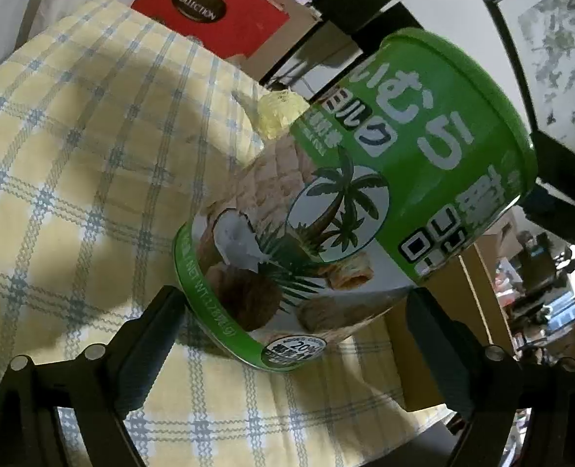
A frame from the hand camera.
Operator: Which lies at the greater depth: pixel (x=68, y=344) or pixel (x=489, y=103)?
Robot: Pixel (x=68, y=344)
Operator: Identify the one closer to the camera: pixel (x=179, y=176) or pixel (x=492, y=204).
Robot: Pixel (x=492, y=204)
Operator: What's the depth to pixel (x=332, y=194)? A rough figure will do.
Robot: 9 cm
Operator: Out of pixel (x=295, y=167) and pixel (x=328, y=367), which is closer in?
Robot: Pixel (x=295, y=167)
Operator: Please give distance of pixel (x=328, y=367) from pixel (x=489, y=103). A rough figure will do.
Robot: 18 cm
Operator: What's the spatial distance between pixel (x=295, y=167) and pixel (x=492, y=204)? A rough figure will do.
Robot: 7 cm
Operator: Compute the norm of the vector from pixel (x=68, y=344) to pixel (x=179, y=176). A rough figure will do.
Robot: 12 cm
